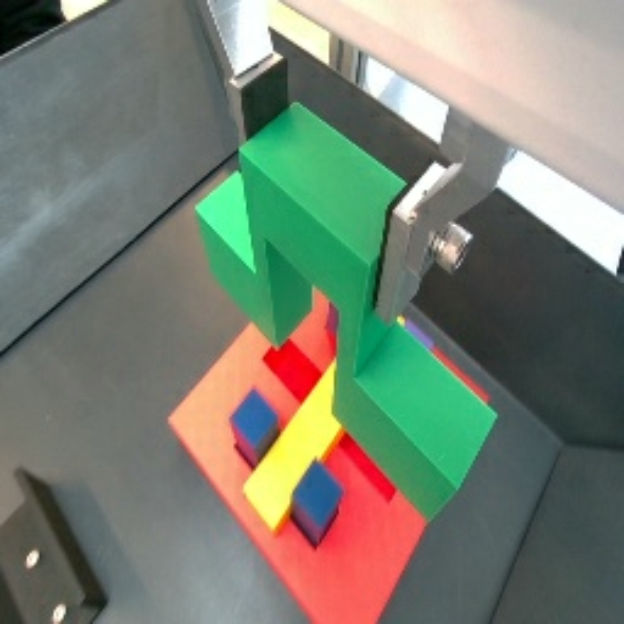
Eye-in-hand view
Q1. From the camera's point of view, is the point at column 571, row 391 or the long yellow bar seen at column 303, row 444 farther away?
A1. The point at column 571, row 391.

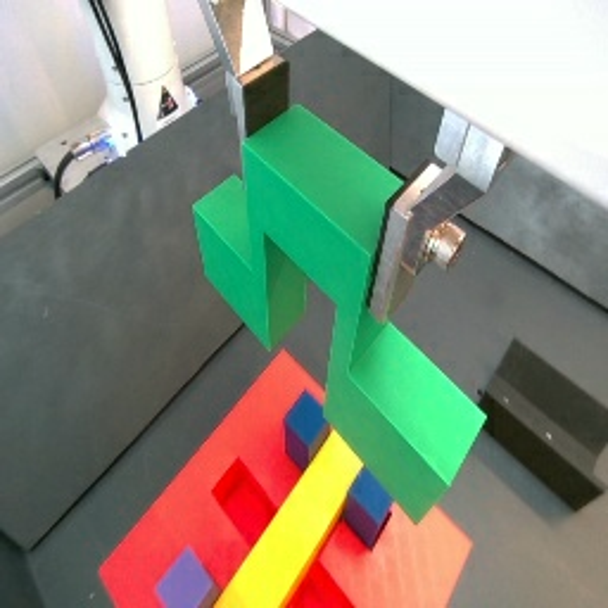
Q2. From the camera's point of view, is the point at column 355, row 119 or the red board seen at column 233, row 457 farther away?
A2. The point at column 355, row 119.

